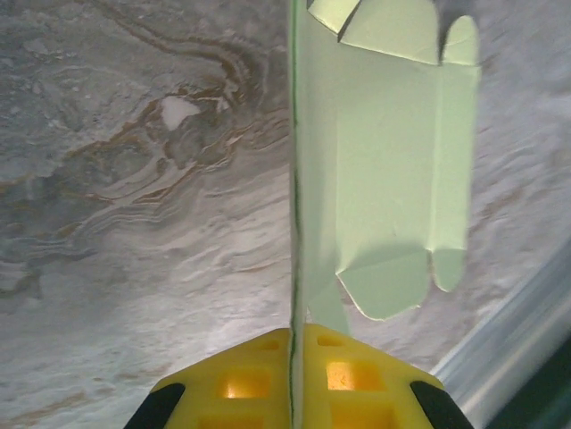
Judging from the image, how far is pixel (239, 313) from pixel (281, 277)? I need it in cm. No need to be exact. I'd say 4cm.
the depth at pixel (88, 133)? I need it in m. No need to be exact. Estimated at 0.20m.
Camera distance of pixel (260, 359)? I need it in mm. 71mm.
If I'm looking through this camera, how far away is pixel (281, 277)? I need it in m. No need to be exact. I'd estimate 0.25m.
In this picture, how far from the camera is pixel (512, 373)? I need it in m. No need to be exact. About 0.34m.
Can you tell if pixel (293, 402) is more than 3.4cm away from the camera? Yes
